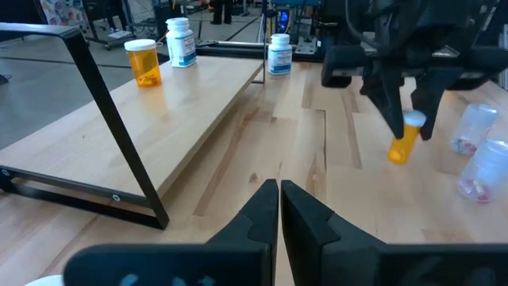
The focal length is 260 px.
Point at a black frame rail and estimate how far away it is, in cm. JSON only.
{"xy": [67, 32], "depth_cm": 13.8}
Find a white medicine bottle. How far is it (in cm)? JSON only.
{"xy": [178, 36], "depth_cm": 52.4}
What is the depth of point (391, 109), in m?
0.296
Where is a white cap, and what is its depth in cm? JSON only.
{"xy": [138, 44], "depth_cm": 44.7}
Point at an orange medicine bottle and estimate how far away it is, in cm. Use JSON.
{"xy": [401, 148], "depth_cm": 34.9}
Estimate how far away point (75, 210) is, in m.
0.309
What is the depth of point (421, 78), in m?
0.295
